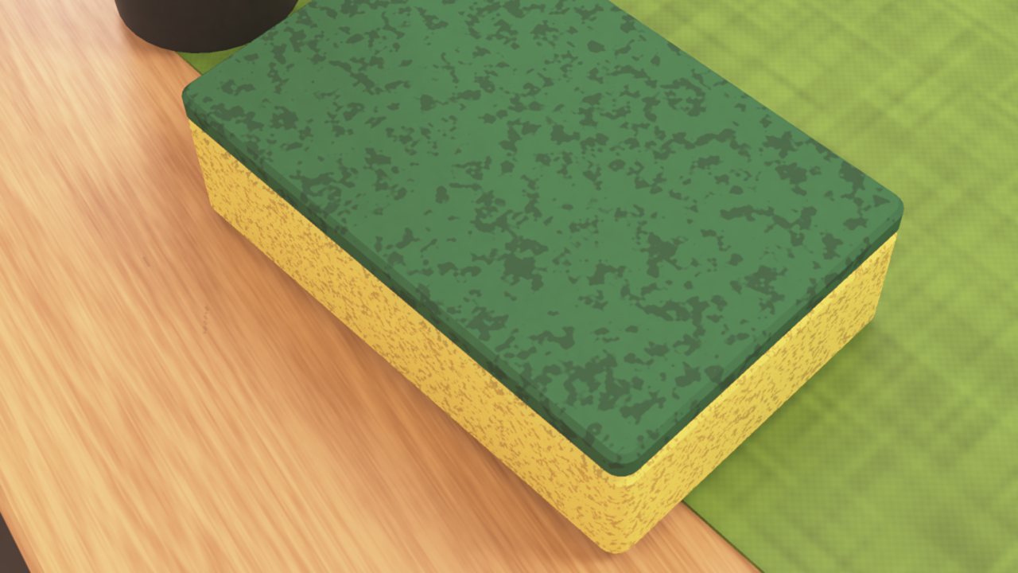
**Which lies at a shorter distance from the camera: point [196, 46] or point [569, 198]?**
point [569, 198]

**The sponge at [549, 231]: less than 20 in from camera? (Y/N)**
Y.

**Point [513, 294] — depth? Give it in inches. Just the number.**
10.1

**how far away is point [562, 465] from the camera in this shot
Give it in inches. Just the number.**
10.0

